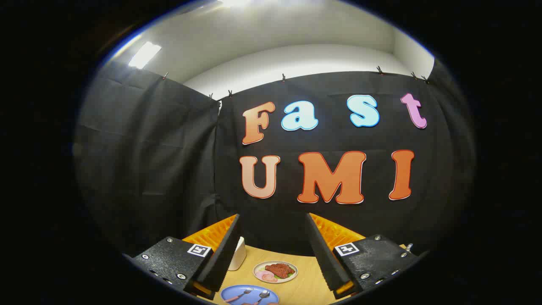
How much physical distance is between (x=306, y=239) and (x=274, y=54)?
191.0cm

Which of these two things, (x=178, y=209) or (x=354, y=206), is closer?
(x=354, y=206)

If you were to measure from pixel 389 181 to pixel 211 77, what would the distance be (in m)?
2.27

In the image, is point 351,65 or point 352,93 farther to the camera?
point 351,65

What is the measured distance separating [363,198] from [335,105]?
595 millimetres

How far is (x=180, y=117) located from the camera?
76.4 centimetres

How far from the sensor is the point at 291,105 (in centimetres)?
80.4

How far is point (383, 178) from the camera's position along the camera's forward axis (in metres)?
0.54

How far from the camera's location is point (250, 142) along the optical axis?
908 mm

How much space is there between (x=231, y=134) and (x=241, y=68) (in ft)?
3.37

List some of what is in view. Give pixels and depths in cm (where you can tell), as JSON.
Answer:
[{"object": "wooden table", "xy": [309, 279]}, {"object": "black cloth wall", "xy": [169, 169], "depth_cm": 68.2}, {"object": "blue plate", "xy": [232, 293]}, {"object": "white container", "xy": [237, 256], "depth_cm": 41.6}, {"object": "spoon", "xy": [263, 294]}, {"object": "pale plate", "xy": [259, 267]}]

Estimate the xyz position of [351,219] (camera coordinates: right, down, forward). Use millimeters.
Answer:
(409, 372, 582)

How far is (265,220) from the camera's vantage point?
807 millimetres

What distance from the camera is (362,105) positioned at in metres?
0.61

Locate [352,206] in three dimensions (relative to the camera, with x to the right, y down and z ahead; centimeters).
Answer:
(40.4, 28.4, 59.5)

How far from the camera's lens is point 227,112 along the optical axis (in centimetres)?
103.8

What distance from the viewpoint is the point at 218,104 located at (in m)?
1.08

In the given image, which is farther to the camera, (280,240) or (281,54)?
(281,54)
